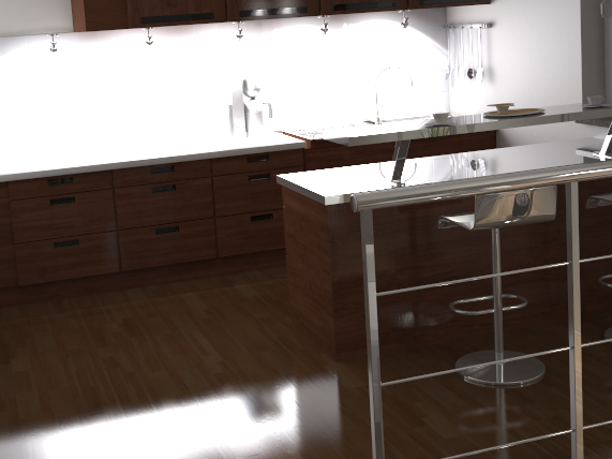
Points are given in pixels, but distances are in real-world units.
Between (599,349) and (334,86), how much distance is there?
2.93 metres

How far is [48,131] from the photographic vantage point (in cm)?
602

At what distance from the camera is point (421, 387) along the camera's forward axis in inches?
162

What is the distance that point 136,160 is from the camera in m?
5.60

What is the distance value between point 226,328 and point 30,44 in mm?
2343

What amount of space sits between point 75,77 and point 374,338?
12.1ft

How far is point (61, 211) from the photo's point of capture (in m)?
5.53

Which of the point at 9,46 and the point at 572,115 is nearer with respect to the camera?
the point at 572,115

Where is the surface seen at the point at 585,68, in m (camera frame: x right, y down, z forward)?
(1.63, -0.95, 5.51)

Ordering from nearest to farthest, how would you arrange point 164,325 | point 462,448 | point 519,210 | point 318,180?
point 462,448 < point 519,210 < point 318,180 < point 164,325

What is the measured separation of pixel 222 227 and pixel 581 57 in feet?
7.83

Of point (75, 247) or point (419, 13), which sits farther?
point (419, 13)

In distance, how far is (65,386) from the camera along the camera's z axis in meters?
4.32

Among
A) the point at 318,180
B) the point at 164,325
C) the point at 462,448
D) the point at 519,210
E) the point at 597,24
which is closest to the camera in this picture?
the point at 462,448

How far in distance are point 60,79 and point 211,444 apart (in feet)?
10.4

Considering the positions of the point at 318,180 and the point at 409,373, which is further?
the point at 318,180

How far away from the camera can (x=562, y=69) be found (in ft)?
18.6

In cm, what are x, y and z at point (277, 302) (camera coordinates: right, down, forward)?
(-17, 41, 537)

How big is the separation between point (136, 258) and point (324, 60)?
1994mm

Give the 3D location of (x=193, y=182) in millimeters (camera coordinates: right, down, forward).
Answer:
(-697, -290, 5779)

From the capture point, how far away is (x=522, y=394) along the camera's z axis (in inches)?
158

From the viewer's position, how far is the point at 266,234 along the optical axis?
6018 millimetres

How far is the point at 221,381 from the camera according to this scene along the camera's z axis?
4.30m
